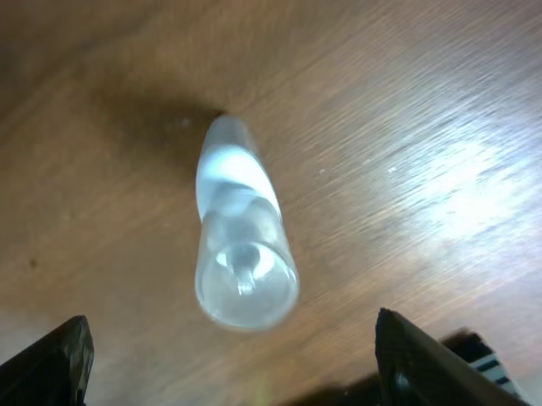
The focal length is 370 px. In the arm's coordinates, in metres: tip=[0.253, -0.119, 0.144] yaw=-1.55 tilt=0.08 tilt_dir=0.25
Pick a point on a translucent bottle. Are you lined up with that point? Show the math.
Translucent bottle: at (246, 276)
Spot straight below the gripper: (221, 271)
Gap right in the image ≈ 0.009 m
Gap up in the image ≈ -0.002 m
Image right, in the arm's axes = (cos(yaw), sin(yaw)) = (cos(-1.55), sin(-1.55)) = (0.021, -1.000)
Image up, in the arm's axes = (-sin(yaw), cos(yaw)) = (1.000, 0.021)
Move = gap right · image right + gap up · image up = 0.009 · (0.021, -1.000) + (-0.002) · (1.000, 0.021) = (-0.002, -0.009) m
Target = tip + move = (0.253, -0.119) + (-0.002, -0.009) = (0.251, -0.128) m
Length of the move = √((-0.002)² + (-0.009)²) = 0.009 m
Lined up (within 0.02 m)? 0.009 < 0.02, so yes
